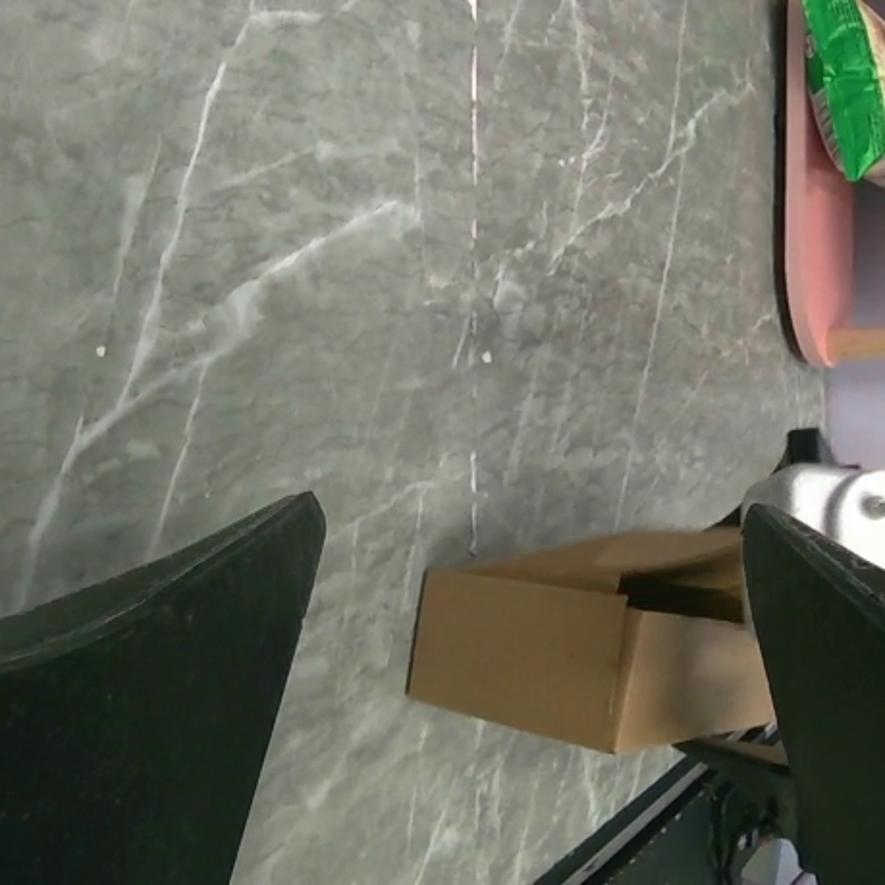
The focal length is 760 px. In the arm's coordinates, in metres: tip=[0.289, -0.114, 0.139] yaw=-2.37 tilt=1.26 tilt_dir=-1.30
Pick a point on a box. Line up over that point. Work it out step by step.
Box: pixel (610, 644)
Where the gripper would land: (178, 507)
Gap right in the picture ≈ 0.105 m
Gap up in the picture ≈ -0.045 m
Picture right, in the arm's axes = (cos(yaw), sin(yaw)) = (cos(-2.37), sin(-2.37)) = (-0.717, -0.697)
Picture up, in the arm's axes = (-sin(yaw), cos(yaw)) = (0.697, -0.717)
Move = gap right × picture right + gap up × picture up = 0.105 × (-0.717, -0.697) + (-0.045) × (0.697, -0.717) = (-0.107, -0.041) m
New position = tip + move = (0.289, -0.114) + (-0.107, -0.041) = (0.182, -0.155) m
Distance to move = √((-0.107)² + (-0.041)²) = 0.115 m
Lined up before the move (within 0.02 m)? 0.115 ≥ 0.02, so no
